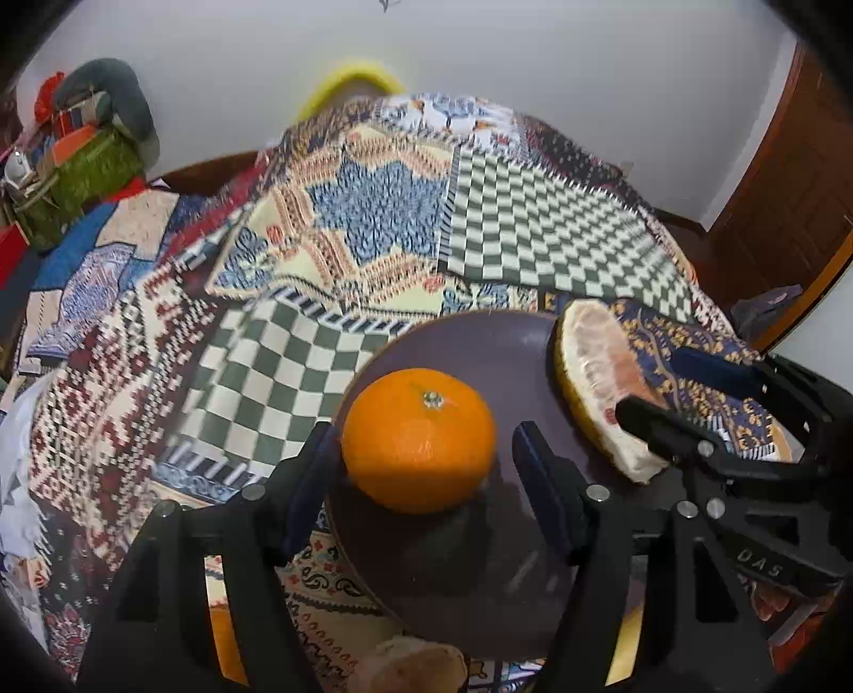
Prompt: The orange at [419, 432] wider than 4 cm?
[A] Yes
[B] No
Response: A

Prompt: versus the dark plate at [472, 576], is the patchwork cloth at [516, 225] farther or closer in camera depth?
[A] closer
[B] farther
Response: B

Prompt: To drag the patchwork cloth at [516, 225] across to the dark plate at [472, 576], does it go up or down in the image?
[A] up
[B] down
Response: B

